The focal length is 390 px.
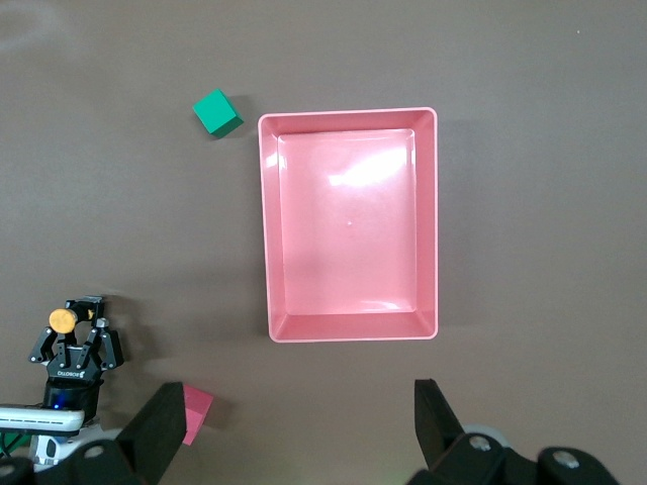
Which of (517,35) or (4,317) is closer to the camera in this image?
(517,35)

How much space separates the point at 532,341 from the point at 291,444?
1.491ft

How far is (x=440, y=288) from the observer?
65.0 centimetres

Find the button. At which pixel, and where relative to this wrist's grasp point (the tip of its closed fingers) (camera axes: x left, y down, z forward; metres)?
(63,320), offset (0.373, 0.052, 0.402)

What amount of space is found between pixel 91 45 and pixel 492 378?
863mm

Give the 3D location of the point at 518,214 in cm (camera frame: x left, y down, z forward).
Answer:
(-31.1, -4.8, 63.1)

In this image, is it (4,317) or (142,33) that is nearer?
(142,33)

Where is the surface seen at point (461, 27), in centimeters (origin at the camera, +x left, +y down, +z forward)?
(-21.0, -33.5, 60.0)

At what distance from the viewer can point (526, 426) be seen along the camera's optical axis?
674mm

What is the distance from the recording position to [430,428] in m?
0.126

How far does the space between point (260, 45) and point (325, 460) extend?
713 mm

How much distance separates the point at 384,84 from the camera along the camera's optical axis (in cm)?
61.4

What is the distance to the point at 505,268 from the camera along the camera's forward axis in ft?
2.106

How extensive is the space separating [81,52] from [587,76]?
0.803 metres

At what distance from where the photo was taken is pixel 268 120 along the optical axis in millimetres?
544

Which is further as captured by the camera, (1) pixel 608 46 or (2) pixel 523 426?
(2) pixel 523 426

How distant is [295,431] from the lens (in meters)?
0.691

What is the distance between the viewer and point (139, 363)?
687mm
